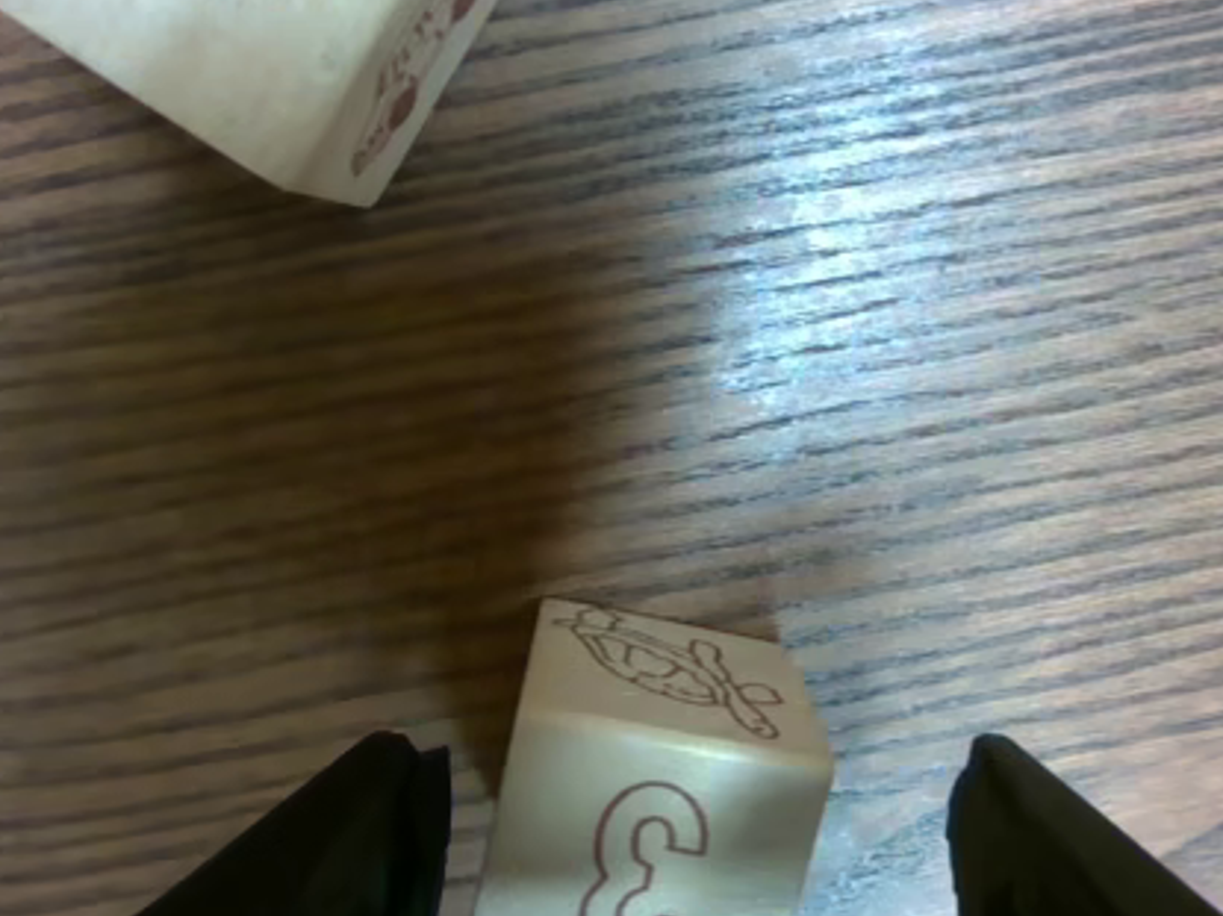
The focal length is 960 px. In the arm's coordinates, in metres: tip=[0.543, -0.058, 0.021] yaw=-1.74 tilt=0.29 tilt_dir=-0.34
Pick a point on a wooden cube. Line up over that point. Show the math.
Wooden cube: at (667, 787)
Spot straight below the gripper: (656, 788)
Offset right in the picture ~ 0.000 m
Offset up in the picture ~ 0.004 m
Picture right, in the arm's axes = (cos(yaw), sin(yaw)) = (cos(-1.74), sin(-1.74)) = (-0.168, -0.986)
Picture up, in the arm's axes = (-sin(yaw), cos(yaw)) = (0.986, -0.168)
Move = offset right * picture right + offset up * picture up = 0.000 * (-0.168, -0.986) + 0.004 * (0.986, -0.168) = (0.004, -0.001) m
Target = tip + move = (0.543, -0.058) + (0.004, -0.001) = (0.547, -0.059) m
Length of the move = sqrt(0.004**2 + (-0.001)**2) = 0.004 m
Already lined up (within 0.02 m)? 0.004 < 0.02, so yes
